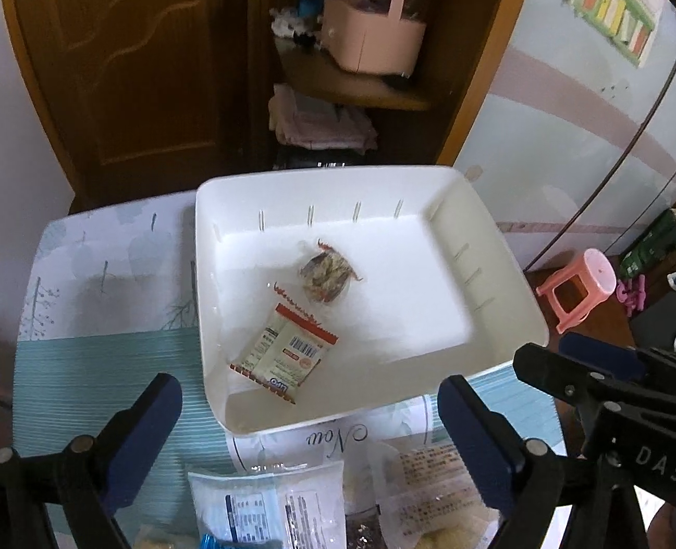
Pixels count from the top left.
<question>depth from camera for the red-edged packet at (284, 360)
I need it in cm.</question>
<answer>29.0</answer>
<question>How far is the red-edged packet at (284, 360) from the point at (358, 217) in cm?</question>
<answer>20.5</answer>
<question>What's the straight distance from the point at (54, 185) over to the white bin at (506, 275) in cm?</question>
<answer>148.5</answer>
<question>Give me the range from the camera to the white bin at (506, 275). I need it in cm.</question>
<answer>31.7</answer>
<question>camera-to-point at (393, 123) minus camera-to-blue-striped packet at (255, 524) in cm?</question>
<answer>57.2</answer>
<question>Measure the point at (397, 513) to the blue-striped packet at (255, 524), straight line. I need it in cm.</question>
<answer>11.4</answer>
